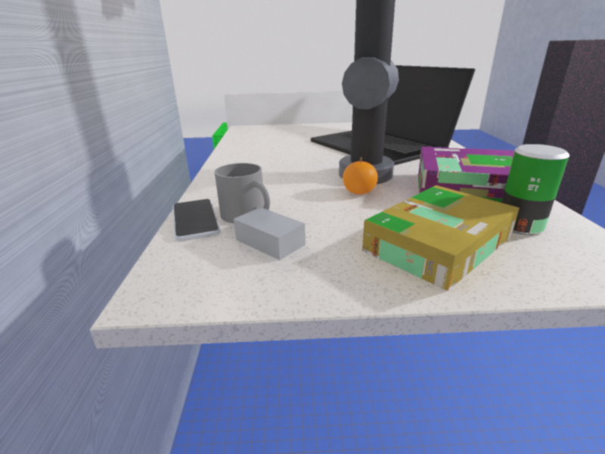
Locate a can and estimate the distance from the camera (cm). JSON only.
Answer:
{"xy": [534, 185], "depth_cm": 50.1}

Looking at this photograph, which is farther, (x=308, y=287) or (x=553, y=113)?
(x=553, y=113)

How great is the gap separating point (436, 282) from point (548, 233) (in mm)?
246

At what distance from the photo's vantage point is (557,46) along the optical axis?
174.2cm

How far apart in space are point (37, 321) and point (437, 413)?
117.1cm

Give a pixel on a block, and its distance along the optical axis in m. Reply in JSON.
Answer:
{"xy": [270, 232], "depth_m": 0.485}

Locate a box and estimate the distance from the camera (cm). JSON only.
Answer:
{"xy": [439, 234], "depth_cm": 44.3}

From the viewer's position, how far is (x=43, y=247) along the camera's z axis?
22.69 inches

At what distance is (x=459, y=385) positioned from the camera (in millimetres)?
1287

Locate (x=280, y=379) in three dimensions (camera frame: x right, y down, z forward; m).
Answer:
(-0.080, 0.565, 1.326)

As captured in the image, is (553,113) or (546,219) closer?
(546,219)

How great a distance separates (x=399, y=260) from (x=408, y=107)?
2.338 feet

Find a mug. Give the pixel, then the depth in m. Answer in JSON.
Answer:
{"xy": [240, 190], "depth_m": 0.566}

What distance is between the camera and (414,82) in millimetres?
1017

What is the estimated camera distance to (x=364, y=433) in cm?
113.5

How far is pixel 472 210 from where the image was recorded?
0.501 m

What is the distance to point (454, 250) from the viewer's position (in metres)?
0.408

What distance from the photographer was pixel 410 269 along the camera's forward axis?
1.482ft

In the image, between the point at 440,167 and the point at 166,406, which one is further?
the point at 166,406

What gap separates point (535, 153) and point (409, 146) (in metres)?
0.481

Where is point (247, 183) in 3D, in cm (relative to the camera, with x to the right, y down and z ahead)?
(-8.7, -6.9, 56.5)
